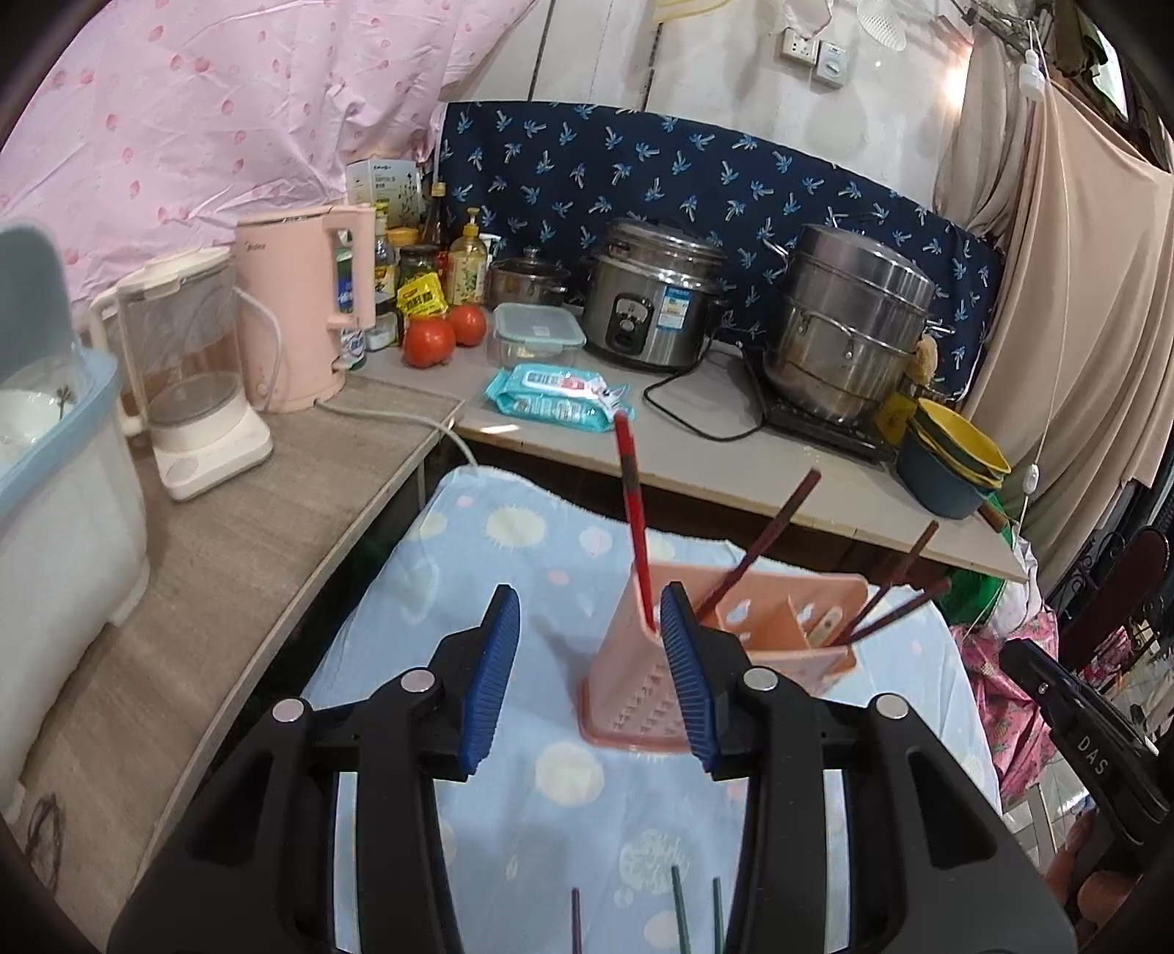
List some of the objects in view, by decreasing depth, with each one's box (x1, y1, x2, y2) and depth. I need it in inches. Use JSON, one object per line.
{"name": "yellow sauce bottle", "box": [447, 208, 488, 305], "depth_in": 32.5}
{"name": "red tomato", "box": [445, 304, 486, 346], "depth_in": 29.0}
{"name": "silver rice cooker", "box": [581, 219, 725, 371], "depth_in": 28.0}
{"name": "clear plastic food container", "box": [488, 302, 586, 368], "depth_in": 26.9}
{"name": "red tomato", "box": [403, 318, 456, 368], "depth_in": 25.5}
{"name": "blue wet wipes pack", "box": [484, 364, 634, 432], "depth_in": 23.4}
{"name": "stainless steel steamer pot", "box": [764, 225, 934, 424], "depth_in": 23.3}
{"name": "pink electric kettle", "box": [235, 205, 374, 412], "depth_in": 14.4}
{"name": "chopstick", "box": [694, 468, 822, 621], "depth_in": 10.0}
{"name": "pink plastic utensil holder", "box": [577, 562, 868, 753], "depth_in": 9.9}
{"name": "chopstick", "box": [614, 412, 657, 633], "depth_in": 8.9}

